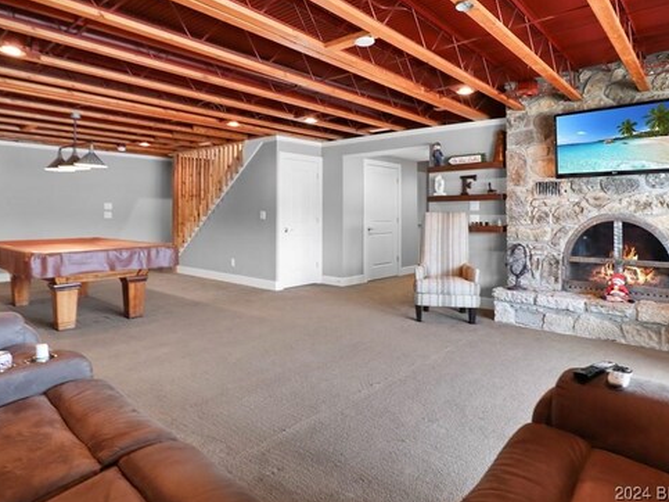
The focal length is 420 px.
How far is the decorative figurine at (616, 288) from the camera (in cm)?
409.0
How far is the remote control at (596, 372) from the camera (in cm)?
159.4
